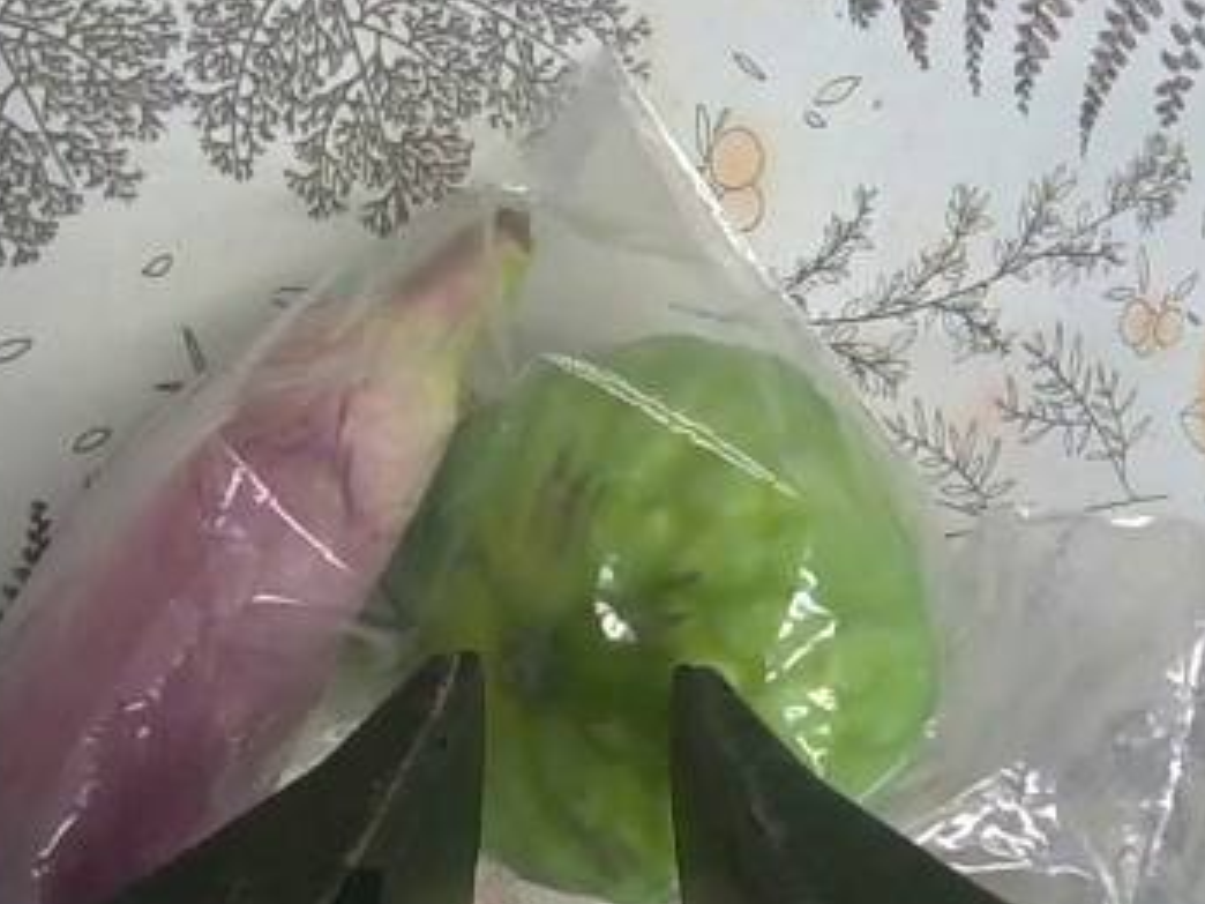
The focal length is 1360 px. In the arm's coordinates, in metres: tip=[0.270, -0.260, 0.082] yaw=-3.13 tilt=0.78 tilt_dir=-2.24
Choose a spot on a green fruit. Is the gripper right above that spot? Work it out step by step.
Green fruit: at (663, 507)
Where the gripper would land: (538, 669)
Gap right in the image ≈ 0.014 m
Gap up in the image ≈ 0.018 m
Image right, in the arm's axes = (cos(yaw), sin(yaw)) = (cos(-3.13), sin(-3.13)) = (-1.000, -0.012)
Image up, in the arm's axes = (-sin(yaw), cos(yaw)) = (0.012, -1.000)
Move = gap right * image right + gap up * image up = 0.014 * (-1.000, -0.012) + 0.018 * (0.012, -1.000) = (-0.014, -0.018) m
Goal = tip + move = (0.270, -0.260) + (-0.014, -0.018) = (0.256, -0.278) m
Distance to move = sqrt((-0.014)^2 + (-0.018)^2) = 0.023 m
Lined up (within 0.02 m)? 0.023 >= 0.02, so no
